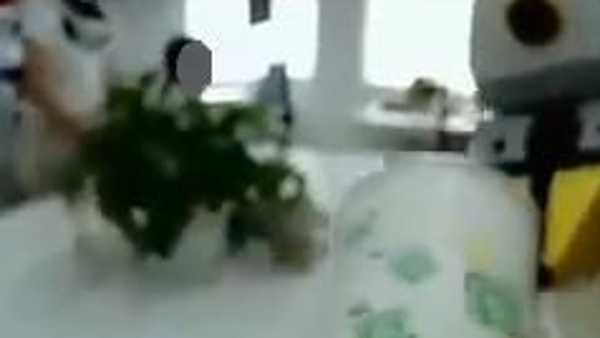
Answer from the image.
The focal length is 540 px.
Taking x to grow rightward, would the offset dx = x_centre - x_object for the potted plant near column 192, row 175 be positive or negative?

positive

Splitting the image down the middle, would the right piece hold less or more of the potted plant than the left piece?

less

